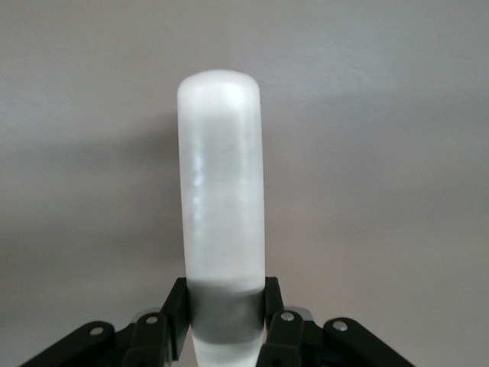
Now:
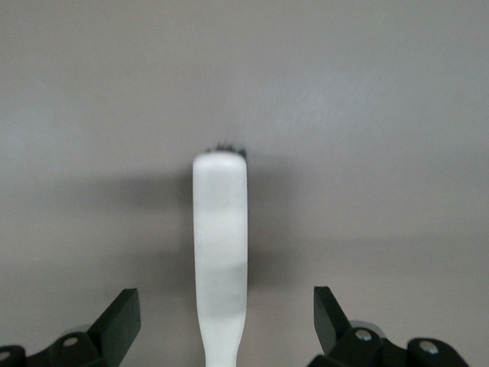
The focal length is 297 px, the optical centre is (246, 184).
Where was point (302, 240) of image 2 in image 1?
[419, 208]
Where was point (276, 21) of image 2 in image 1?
[415, 16]
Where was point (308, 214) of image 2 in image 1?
[427, 187]
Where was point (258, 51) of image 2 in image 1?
[396, 44]
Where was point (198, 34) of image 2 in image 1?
[343, 29]
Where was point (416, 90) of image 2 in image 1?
out of view
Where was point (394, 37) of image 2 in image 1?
out of view
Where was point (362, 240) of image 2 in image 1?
[469, 206]
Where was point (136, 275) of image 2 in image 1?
[277, 244]
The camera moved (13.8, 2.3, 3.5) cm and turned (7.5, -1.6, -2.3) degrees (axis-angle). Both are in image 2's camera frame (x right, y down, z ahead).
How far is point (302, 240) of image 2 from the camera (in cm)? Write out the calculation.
Match in image 1: (419, 208)
Lens distortion: small
With the camera's turn undone = (419, 208) rotated by (-7.5, 1.6, 2.3) degrees = (432, 256)
Shift in x = 432 - 302 = 130 px
Pixels from centre = 432 - 246 = 186 px
Depth = (focal length * move right - pixels from centre * move ahead) / shift = (297 * 13.8 - 186 * 3.5) / 130 = (4098.6 - 651) / 130 = 3447.6 / 130 = 26.5 cm
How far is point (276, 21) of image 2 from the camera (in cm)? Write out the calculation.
Match in image 1: (415, 16)
Lens distortion: small
With the camera's turn undone = (415, 16) rotated by (-7.5, 1.6, 2.3) degrees = (421, 68)
Shift in x = 421 - 276 = 145 px
Pixels from centre = 421 - 246 = 175 px
Depth = (focal length * move right - pixels from centre * move ahead) / shift = (297 * 13.8 - 175 * 3.5) / 145 = (4098.6 - 612.5) / 145 = 3486.1 / 145 = 24.0 cm
